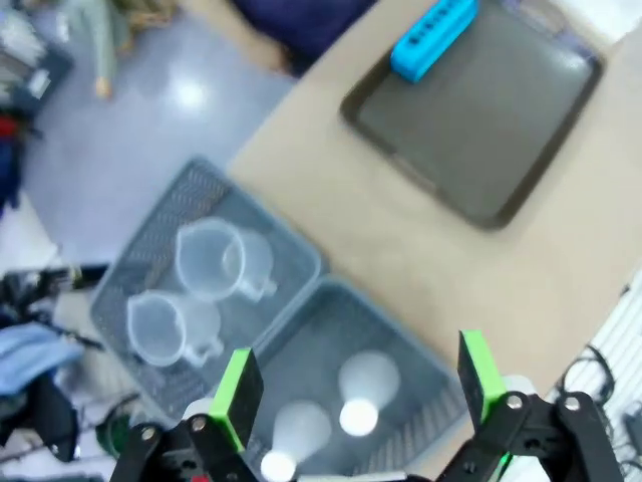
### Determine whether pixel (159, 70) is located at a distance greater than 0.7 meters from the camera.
Yep.

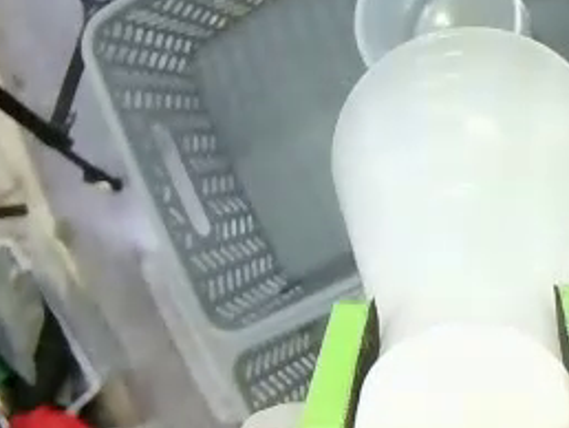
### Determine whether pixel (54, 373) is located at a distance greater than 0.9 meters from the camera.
Yep.

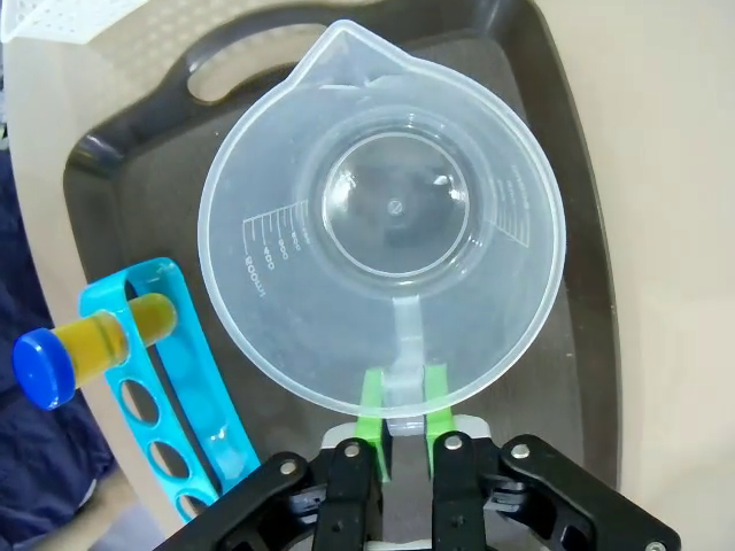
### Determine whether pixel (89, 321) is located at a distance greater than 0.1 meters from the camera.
Yep.

